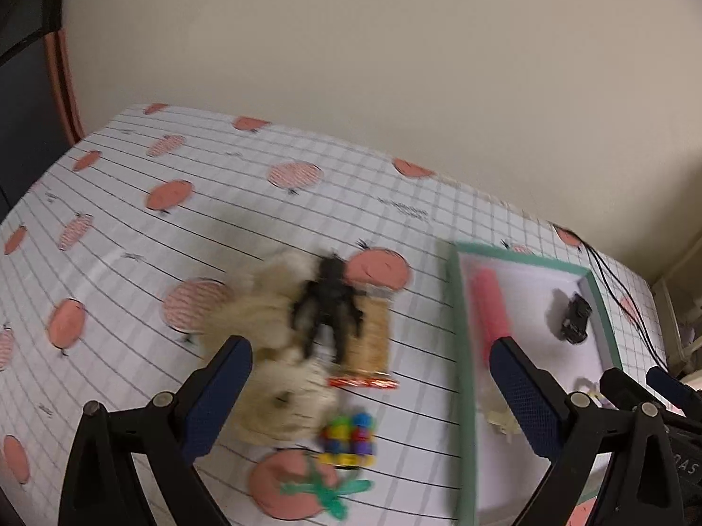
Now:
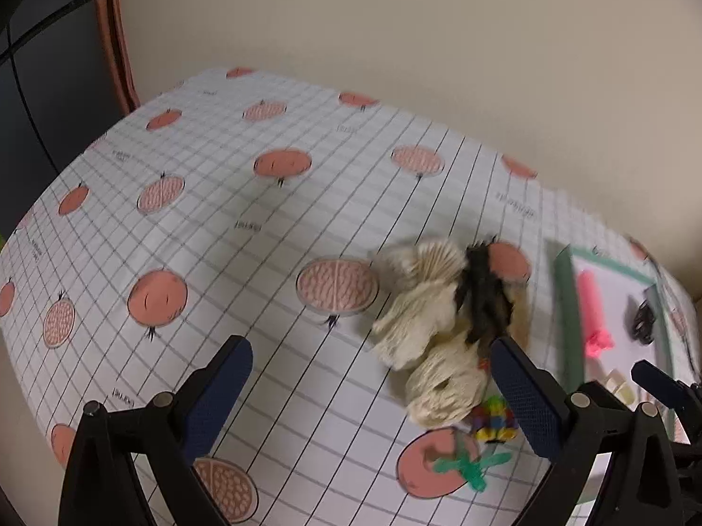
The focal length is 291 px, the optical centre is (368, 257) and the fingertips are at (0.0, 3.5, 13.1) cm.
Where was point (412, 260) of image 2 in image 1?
[255, 275]
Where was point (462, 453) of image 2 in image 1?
[316, 477]
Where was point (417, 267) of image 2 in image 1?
[256, 283]
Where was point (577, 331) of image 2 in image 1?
[466, 338]
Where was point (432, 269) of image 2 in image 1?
[270, 283]
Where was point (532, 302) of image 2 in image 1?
[410, 309]
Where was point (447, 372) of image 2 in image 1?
[281, 390]
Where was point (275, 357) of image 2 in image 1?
[143, 373]
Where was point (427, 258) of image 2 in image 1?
[267, 273]
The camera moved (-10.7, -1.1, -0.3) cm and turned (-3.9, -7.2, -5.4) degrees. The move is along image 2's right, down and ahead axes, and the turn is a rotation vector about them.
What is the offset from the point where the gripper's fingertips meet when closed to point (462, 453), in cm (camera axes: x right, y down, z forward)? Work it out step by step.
Same point in image 1: (316, 477)
Lens distortion: too large to triangulate
Depth: about 18.9 cm
Right of the camera: about 7.7 cm
Down from the camera: about 16.1 cm
From the fingertips = (right, down, depth) - fingertips = (7.7, 16.1, 18.9) - (0.0, 3.5, 13.1) = (7.7, 12.6, 5.8) cm
Would the fingertips close on that exact spot? no
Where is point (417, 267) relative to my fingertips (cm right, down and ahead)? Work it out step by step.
Same point in image 1: (256, 283)
Lens distortion: small
Without the rotation = (256, 283) rotated by (3.9, 7.2, 5.4) degrees = (296, 254)
Disparity in x = 296 - 417 = -121 px
Pixels from centre = 296 - 368 = -72 px
Depth = (focal length * move right - pixels from centre * move ahead) / disparity = (291 * (-10.7) - (-72) * (-0.3)) / (-121) = (-3113.7 - 21.6) / (-121) = -3135.3 / (-121) = 25.9 cm
Right of the camera = (x - centre x) * depth / focal length = (417 - 368) * 25.9 / 291 = 4.4 cm
Down from the camera = (y - centre y) * depth / focal length = (267 - 257) * 25.9 / 291 = 0.9 cm
From the fingertips = (right, down, depth) - fingertips = (4.4, 0.9, 25.9) - (0.0, 3.5, 13.1) = (4.4, -2.6, 12.8) cm
Would the fingertips close on that exact spot? no
